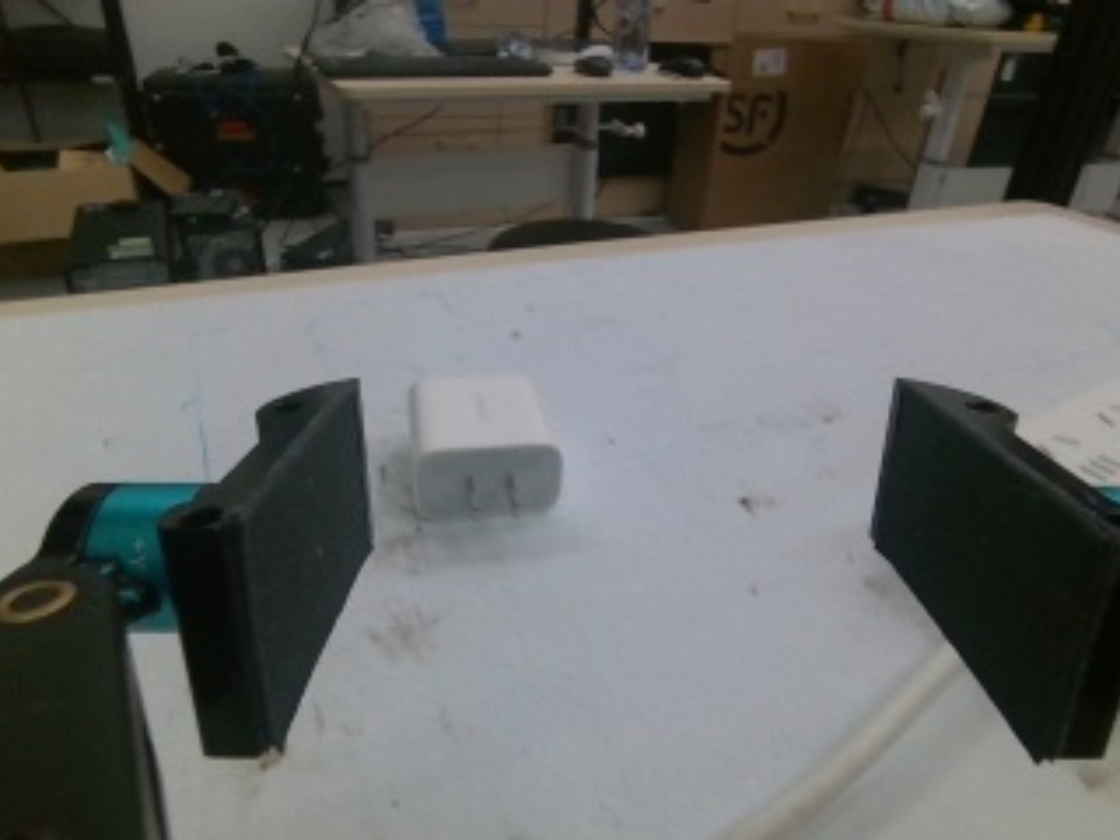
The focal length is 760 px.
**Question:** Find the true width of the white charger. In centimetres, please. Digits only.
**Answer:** 4.3

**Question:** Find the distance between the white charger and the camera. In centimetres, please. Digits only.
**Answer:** 23.7

